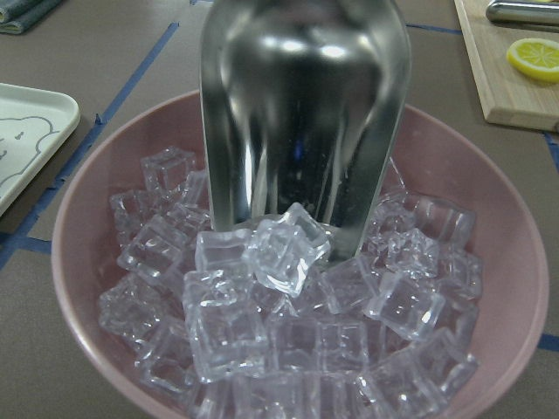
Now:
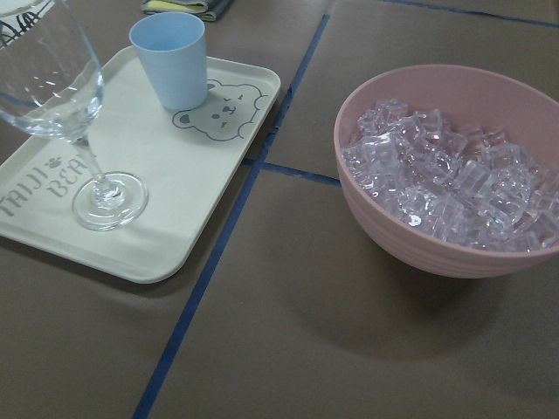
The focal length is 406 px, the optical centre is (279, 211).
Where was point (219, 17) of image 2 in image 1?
[30, 27]
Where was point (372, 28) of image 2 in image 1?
hidden
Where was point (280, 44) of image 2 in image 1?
[103, 60]
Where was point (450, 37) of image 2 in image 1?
hidden
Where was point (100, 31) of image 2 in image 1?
out of view
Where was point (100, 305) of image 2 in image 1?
out of view
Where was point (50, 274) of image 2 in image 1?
out of view
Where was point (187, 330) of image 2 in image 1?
out of view
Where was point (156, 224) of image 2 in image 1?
out of view
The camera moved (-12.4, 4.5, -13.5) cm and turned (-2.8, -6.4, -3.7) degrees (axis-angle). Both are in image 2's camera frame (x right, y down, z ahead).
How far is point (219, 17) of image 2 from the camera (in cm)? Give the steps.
Same point in image 1: (30, 27)
Lens distortion: small
With the camera's turn undone = (30, 27) rotated by (2.8, 6.4, 3.7) degrees = (96, 0)
Disparity in x = 96 - 219 = -123 px
Pixels from centre = 96 - 279 = -183 px
Depth = (focal length * move right - pixels from centre * move ahead) / disparity = (406 * (-12.4) - (-183) * (-13.5)) / (-123) = (-5034.4 - 2470.5) / (-123) = -7504.9 / (-123) = 61.0 cm
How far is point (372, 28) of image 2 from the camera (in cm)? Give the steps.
Same point in image 1: hidden, so can't triangulate
Depth: about 58.5 cm
